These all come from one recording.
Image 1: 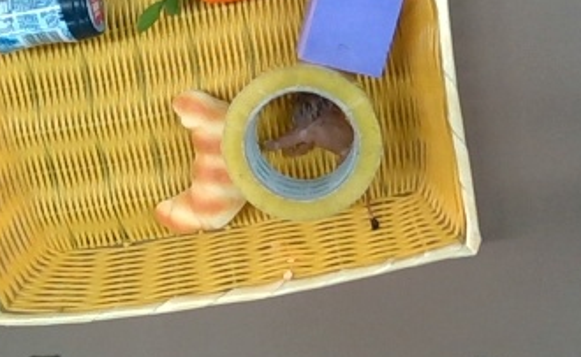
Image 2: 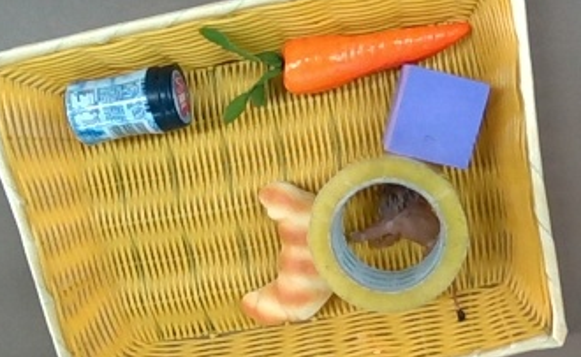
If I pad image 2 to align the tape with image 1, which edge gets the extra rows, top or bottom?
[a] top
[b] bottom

[b]

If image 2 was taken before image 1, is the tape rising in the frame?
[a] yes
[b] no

[a]

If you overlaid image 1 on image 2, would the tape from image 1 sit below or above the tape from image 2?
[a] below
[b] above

[b]

